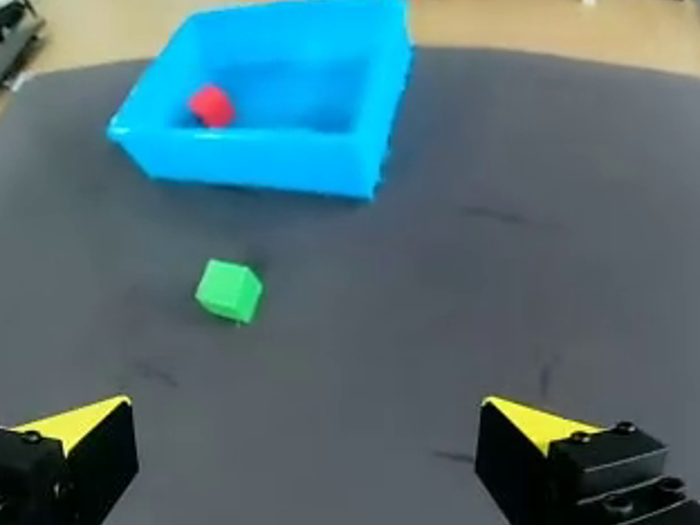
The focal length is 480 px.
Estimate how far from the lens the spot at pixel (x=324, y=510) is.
The spot at pixel (x=324, y=510) sits about 25.4 centimeters away.

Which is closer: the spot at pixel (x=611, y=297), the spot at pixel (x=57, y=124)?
The spot at pixel (x=611, y=297) is nearer.

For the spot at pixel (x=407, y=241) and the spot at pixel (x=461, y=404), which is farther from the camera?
I think the spot at pixel (x=407, y=241).

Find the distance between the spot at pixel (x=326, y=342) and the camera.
30.5 centimeters from the camera.

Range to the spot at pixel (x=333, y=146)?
Maybe 29.7 centimeters.

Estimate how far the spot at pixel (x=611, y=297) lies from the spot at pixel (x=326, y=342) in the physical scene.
Close to 18.8 centimeters.

